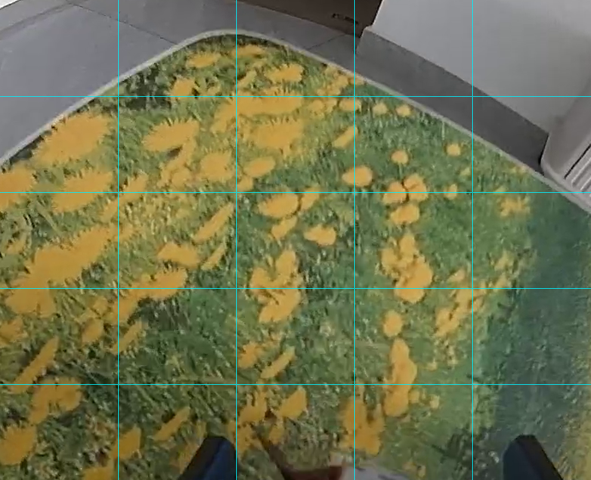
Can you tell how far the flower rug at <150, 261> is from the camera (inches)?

6.5 inches

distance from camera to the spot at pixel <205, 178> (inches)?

7.8 inches

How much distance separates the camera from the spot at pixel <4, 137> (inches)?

35.2 inches

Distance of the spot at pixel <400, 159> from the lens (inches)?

9.2 inches

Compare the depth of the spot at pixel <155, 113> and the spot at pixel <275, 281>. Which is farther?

the spot at pixel <155, 113>

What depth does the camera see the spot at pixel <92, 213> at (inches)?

6.9 inches

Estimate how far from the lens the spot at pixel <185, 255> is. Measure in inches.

6.7 inches

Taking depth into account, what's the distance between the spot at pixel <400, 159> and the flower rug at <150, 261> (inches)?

5.3 inches

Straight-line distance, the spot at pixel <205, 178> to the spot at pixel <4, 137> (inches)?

38.1 inches

